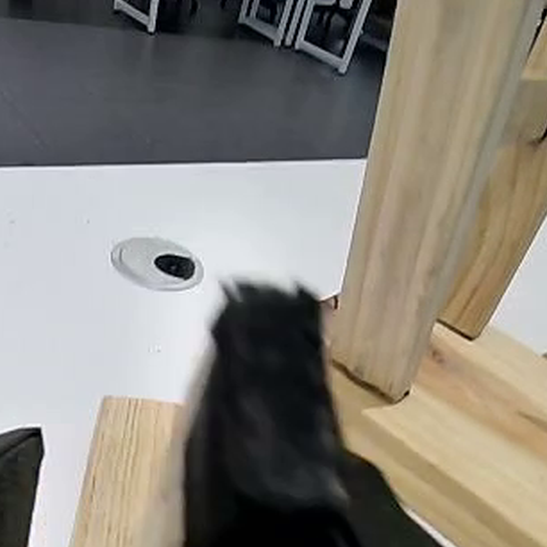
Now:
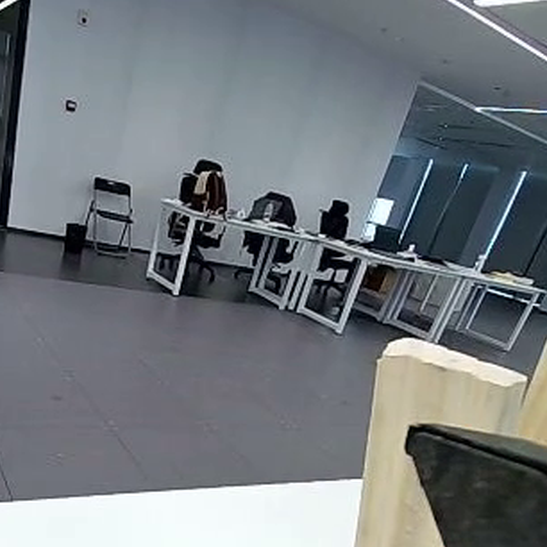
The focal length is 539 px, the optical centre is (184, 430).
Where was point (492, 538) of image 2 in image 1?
on the gripper
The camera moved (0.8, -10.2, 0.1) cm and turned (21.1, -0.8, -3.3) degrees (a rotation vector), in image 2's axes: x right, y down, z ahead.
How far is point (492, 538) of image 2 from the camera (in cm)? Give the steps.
In image 1: it moves with the camera, so can't triangulate
Depth: about 7.5 cm
